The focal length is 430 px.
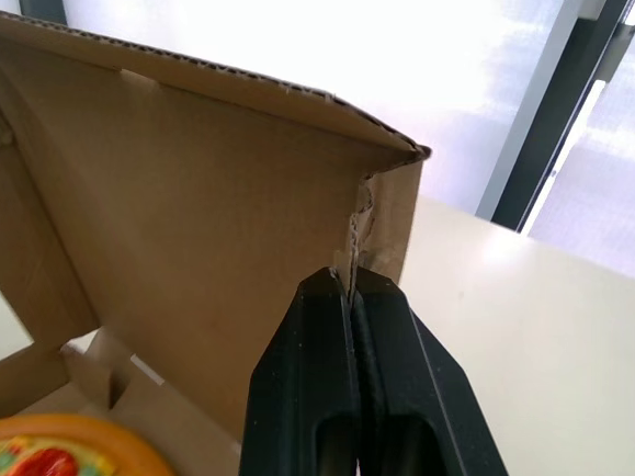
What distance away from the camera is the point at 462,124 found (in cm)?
68.5

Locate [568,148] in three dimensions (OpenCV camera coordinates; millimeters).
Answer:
(371, -132, 634)

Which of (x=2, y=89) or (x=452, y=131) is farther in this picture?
(x=452, y=131)

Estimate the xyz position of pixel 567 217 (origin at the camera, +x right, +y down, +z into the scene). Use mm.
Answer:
(395, -32, 679)

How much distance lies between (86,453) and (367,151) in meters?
0.211

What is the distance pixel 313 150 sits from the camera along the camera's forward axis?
0.334ft

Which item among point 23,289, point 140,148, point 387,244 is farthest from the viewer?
point 23,289

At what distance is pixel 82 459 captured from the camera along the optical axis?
8.03 inches

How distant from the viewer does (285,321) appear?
0.074m

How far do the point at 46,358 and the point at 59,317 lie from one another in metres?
0.027

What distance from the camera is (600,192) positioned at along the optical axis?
636 millimetres

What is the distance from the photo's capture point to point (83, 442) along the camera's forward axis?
21.1 cm

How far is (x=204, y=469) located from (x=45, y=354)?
0.114m

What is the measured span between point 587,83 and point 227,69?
64.5cm

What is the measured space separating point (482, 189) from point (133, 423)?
636mm

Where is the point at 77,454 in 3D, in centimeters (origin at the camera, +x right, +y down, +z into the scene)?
(-11.9, 10.7, 20.6)

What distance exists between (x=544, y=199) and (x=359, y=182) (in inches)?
26.97

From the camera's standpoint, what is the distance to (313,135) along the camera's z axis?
0.099m

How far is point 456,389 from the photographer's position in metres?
0.064

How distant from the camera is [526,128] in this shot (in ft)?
2.081

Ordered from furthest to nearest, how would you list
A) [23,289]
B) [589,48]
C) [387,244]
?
[589,48], [23,289], [387,244]

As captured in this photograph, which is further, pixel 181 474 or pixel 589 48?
pixel 589 48

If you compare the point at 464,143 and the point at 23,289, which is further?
the point at 464,143
